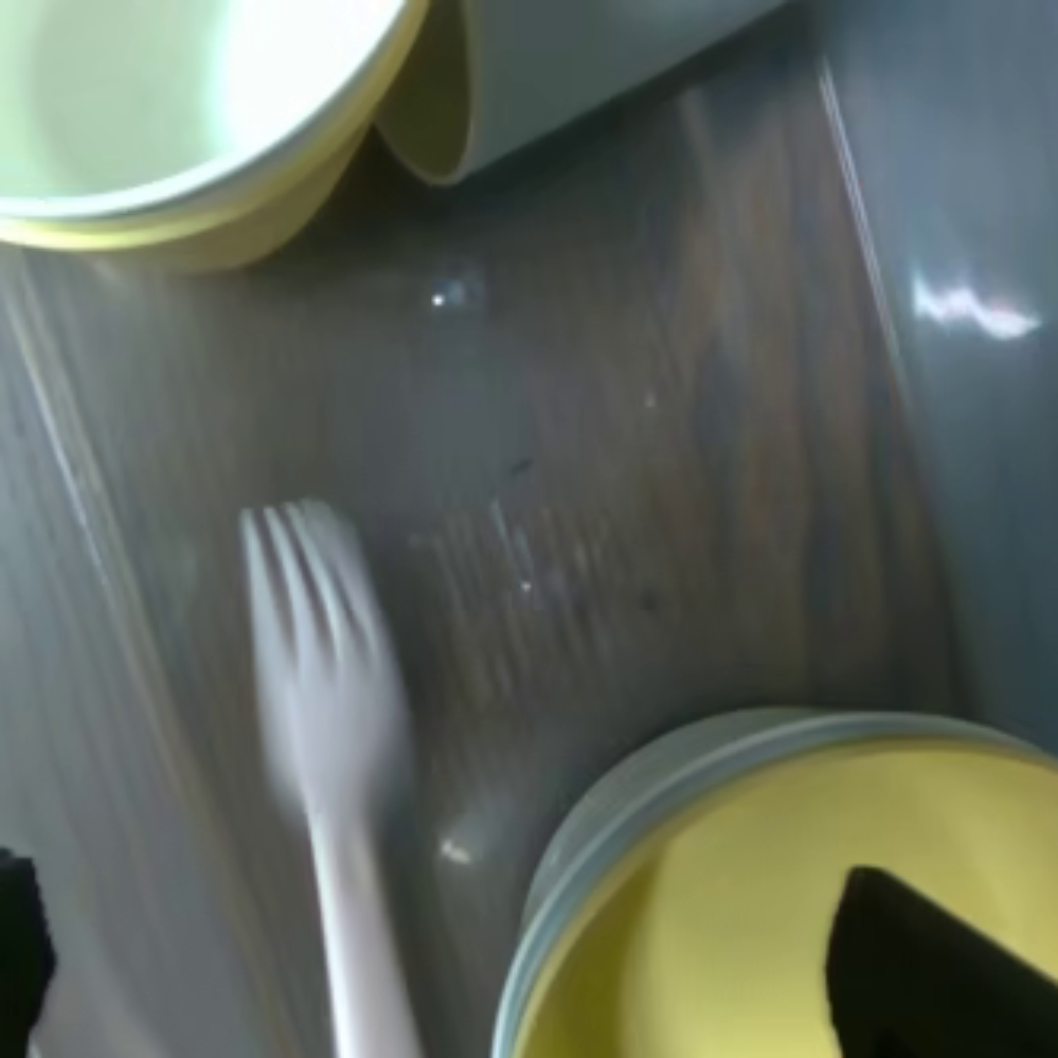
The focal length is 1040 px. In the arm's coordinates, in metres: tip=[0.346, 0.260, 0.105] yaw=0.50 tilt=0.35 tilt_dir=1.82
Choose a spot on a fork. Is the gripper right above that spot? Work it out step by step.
Fork: pixel (328, 684)
Spot straight below the gripper: (373, 688)
Error right in the picture ≈ -0.010 m
Error up in the picture ≈ 0.001 m
Picture right, in the arm's axes = (cos(yaw), sin(yaw)) = (cos(0.50), sin(0.50)) = (0.878, 0.479)
Picture up, in the arm's axes = (-sin(yaw), cos(yaw)) = (-0.479, 0.878)
Move = error right × picture right + error up × picture up = -0.010 × (0.878, 0.479) + 0.001 × (-0.479, 0.878) = (-0.009, -0.004) m
New position = tip + move = (0.346, 0.260) + (-0.009, -0.004) = (0.337, 0.256) m
Length of the move = √((-0.009)² + (-0.004)²) = 0.010 m
Lined up (within 0.02 m)? 0.010 < 0.02, so yes
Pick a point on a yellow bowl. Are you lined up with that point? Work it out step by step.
Yellow bowl: pixel (662, 1021)
Spot straight below the gripper: (373, 688)
Error right in the picture ≈ 0.058 m
Error up in the picture ≈ -0.066 m
Picture right, in the arm's axes = (cos(yaw), sin(yaw)) = (cos(0.50), sin(0.50)) = (0.878, 0.479)
Picture up, in the arm's axes = (-sin(yaw), cos(yaw)) = (-0.479, 0.878)
Move = error right × picture right + error up × picture up = 0.058 × (0.878, 0.479) + (-0.066) × (-0.479, 0.878) = (0.083, -0.030) m
New position = tip + move = (0.346, 0.260) + (0.083, -0.030) = (0.429, 0.230) m
Length of the move = √(0.083² + (-0.030)²) = 0.088 m
Lined up (within 0.02 m)? 0.088 ≥ 0.02, so no
